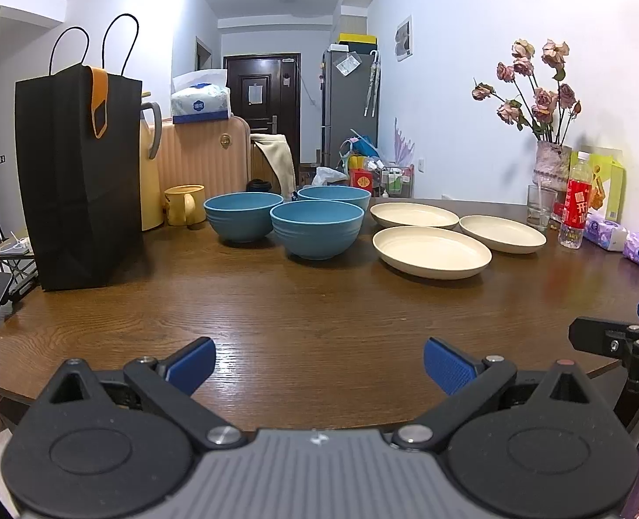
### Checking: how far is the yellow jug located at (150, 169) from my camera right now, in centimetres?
Depth: 64.3 cm.

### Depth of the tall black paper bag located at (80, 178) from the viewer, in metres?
0.359 m, roughly.

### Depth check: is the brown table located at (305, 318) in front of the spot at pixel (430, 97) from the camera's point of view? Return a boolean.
True

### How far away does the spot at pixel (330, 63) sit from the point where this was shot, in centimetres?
Depth: 301.0 cm.

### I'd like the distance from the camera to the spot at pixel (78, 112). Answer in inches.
It's about 12.8 in away.

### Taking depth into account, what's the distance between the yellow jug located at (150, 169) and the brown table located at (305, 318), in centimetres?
approx 52.5 cm

